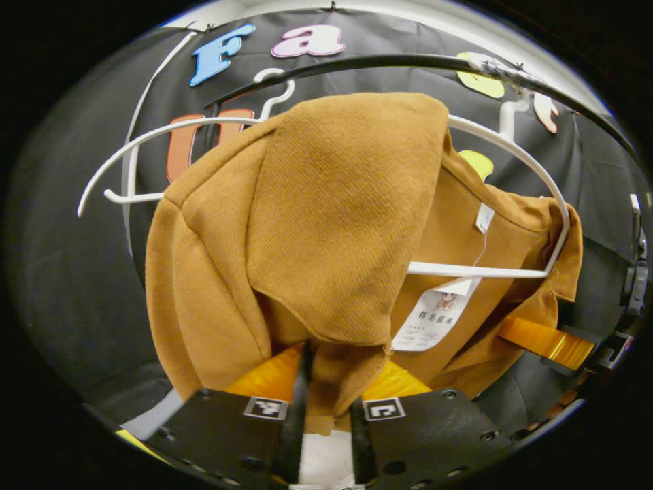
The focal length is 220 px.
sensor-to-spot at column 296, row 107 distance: 2.6 in
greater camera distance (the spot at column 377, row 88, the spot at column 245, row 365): the spot at column 377, row 88
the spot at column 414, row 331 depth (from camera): 5.0 in
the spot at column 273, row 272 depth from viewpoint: 3.1 in
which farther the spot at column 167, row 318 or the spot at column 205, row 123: the spot at column 205, row 123
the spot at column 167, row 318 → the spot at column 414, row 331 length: 6.1 in
